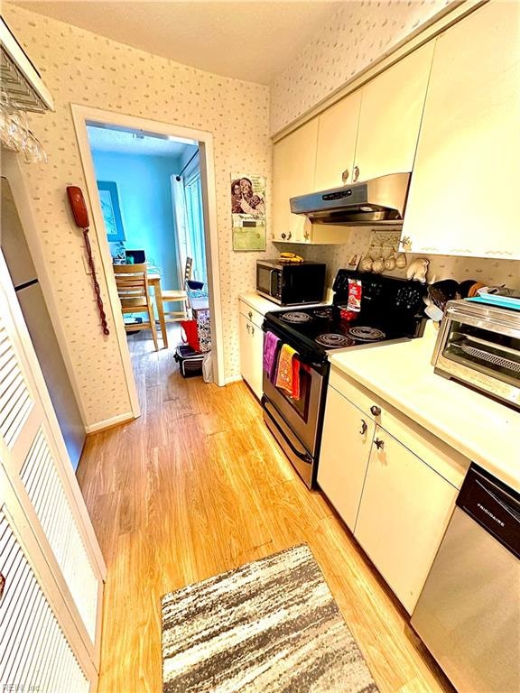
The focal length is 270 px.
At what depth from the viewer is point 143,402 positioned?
2490mm

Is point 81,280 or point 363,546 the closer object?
point 363,546

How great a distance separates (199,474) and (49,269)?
1630mm

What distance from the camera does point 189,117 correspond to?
190cm

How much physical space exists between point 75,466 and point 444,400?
81.4 inches

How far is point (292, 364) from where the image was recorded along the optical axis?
1.50 m

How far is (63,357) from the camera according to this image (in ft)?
6.06

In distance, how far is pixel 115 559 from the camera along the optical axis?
130 centimetres

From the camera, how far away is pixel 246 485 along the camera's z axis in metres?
1.67

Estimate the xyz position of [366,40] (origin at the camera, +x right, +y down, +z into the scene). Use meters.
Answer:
(0.48, -1.38, 1.21)

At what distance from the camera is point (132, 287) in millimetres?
3363

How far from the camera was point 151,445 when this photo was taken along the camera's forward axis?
1997 mm

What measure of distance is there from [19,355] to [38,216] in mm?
1362

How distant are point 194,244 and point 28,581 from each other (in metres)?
4.17

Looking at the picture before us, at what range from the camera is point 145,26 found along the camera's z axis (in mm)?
1462

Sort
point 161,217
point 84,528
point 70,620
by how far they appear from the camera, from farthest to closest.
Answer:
point 161,217 > point 84,528 > point 70,620

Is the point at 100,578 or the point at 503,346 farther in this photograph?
the point at 100,578

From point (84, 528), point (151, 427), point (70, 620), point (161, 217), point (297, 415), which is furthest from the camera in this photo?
point (161, 217)

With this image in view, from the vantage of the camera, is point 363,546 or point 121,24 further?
point 121,24

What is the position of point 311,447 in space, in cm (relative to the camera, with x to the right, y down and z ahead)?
(29, 56, 149)

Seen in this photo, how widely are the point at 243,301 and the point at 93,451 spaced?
5.33ft

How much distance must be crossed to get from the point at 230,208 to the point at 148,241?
274 cm

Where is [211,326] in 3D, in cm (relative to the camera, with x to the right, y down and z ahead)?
(-46, -19, 254)
